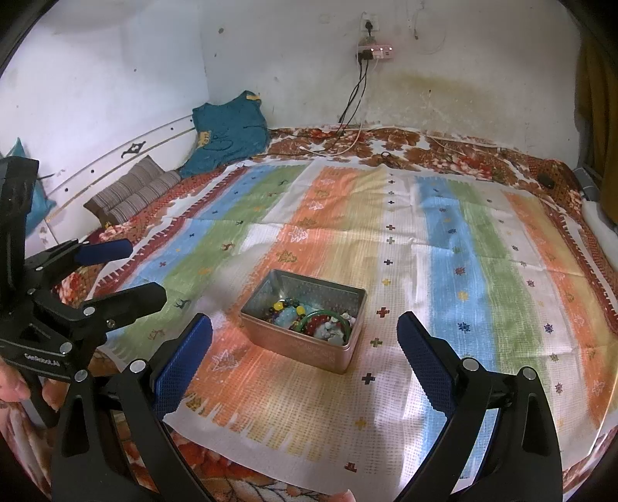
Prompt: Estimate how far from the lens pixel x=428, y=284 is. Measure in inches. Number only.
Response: 14.3

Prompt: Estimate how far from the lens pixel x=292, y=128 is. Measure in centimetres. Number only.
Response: 111.3

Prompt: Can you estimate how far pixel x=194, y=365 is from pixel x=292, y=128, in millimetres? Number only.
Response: 1239

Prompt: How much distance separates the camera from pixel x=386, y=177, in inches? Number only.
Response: 26.5

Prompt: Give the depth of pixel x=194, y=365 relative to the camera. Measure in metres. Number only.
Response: 0.086

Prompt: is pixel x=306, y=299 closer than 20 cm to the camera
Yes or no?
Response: no

